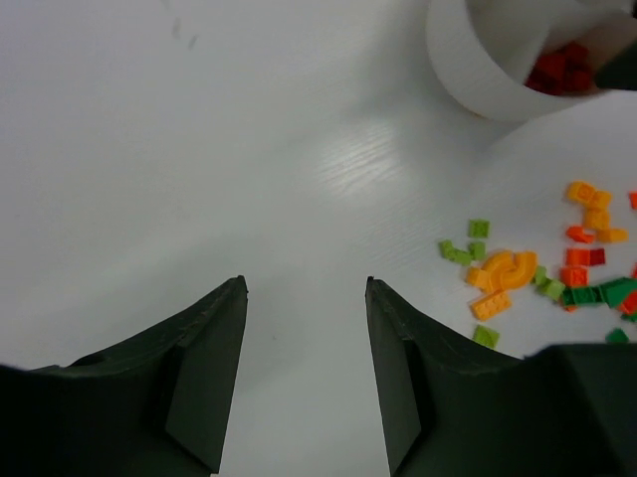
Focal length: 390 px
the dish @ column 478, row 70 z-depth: 26 centimetres
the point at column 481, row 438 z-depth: 5 centimetres
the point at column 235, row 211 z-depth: 33 centimetres
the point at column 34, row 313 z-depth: 33 centimetres
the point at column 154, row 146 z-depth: 32 centimetres
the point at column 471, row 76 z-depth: 27 centimetres
